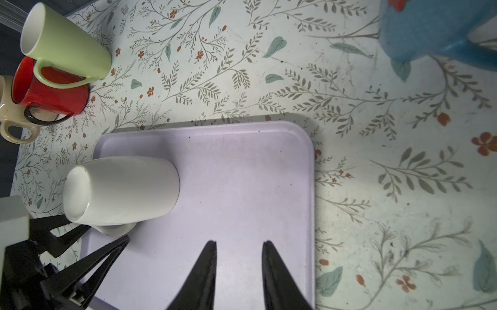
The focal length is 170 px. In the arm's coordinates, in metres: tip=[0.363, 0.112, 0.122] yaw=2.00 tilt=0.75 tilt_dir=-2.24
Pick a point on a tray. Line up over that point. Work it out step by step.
Tray: at (246, 166)
Going straight down, the gripper lands at: (276, 217)
Error right in the image ≈ -0.034 m
Error up in the image ≈ 0.055 m
Image right, in the arm's axes = (cos(yaw), sin(yaw)) = (cos(2.00), sin(2.00)) = (-0.416, 0.909)
Image up, in the arm's axes = (-sin(yaw), cos(yaw)) = (-0.909, -0.416)
Move = error right × image right + error up × image up = -0.034 × (-0.416, 0.909) + 0.055 × (-0.909, -0.416) = (-0.036, -0.054) m
New position = tip + move = (0.363, 0.112) + (-0.036, -0.054) = (0.327, 0.058) m
Distance to move = √((-0.036)² + (-0.054)²) = 0.065 m
Lined up before moving (within 0.02 m)? 0.065 ≥ 0.02, so no
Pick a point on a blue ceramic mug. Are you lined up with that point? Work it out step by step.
Blue ceramic mug: at (425, 27)
Going straight down, the gripper lands at: (276, 217)
Error right in the image ≈ 0.121 m
Error up in the image ≈ 0.133 m
Image right, in the arm's axes = (cos(yaw), sin(yaw)) = (cos(2.00), sin(2.00)) = (-0.416, 0.909)
Image up, in the arm's axes = (-sin(yaw), cos(yaw)) = (-0.909, -0.416)
Move = error right × image right + error up × image up = 0.121 × (-0.416, 0.909) + 0.133 × (-0.909, -0.416) = (-0.171, 0.055) m
New position = tip + move = (0.363, 0.112) + (-0.171, 0.055) = (0.192, 0.167) m
Distance to move = √((-0.171)² + 0.055²) = 0.180 m
Lined up (within 0.02 m)? 0.180 ≥ 0.02, so no
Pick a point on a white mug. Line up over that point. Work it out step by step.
White mug: at (119, 191)
Going straight down, the gripper lands at: (276, 217)
Error right in the image ≈ -0.146 m
Error up in the image ≈ 0.029 m
Image right, in the arm's axes = (cos(yaw), sin(yaw)) = (cos(2.00), sin(2.00)) = (-0.416, 0.909)
Image up, in the arm's axes = (-sin(yaw), cos(yaw)) = (-0.909, -0.416)
Move = error right × image right + error up × image up = -0.146 × (-0.416, 0.909) + 0.029 × (-0.909, -0.416) = (0.034, -0.145) m
New position = tip + move = (0.363, 0.112) + (0.034, -0.145) = (0.397, -0.033) m
Distance to move = √(0.034² + (-0.145)²) = 0.149 m
Lined up before moving (within 0.02 m)? 0.149 ≥ 0.02, so no
